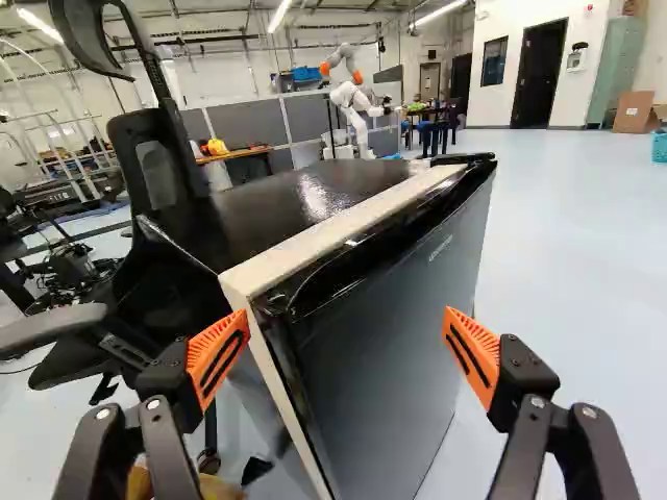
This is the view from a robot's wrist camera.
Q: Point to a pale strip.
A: x=334, y=231
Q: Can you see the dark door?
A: yes
